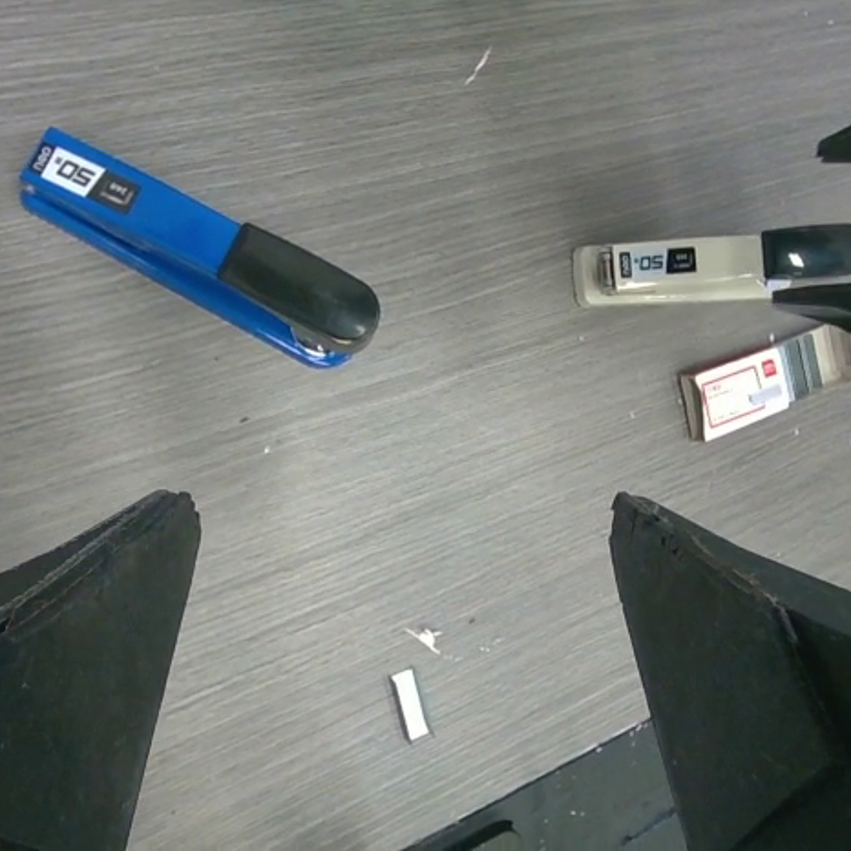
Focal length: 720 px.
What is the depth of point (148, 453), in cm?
31.3
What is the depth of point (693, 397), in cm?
41.0
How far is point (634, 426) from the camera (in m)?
0.405
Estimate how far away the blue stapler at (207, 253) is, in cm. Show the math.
Real size ≈ 14.3 cm
Edge pixels: (31, 157), (368, 341)
Size in pixels = √((368 − 31)² + (341 − 157)²) = 384 px
Depth = focal length × real size / size in pixels = 720 × 14.3 / 384 = 26.8 cm
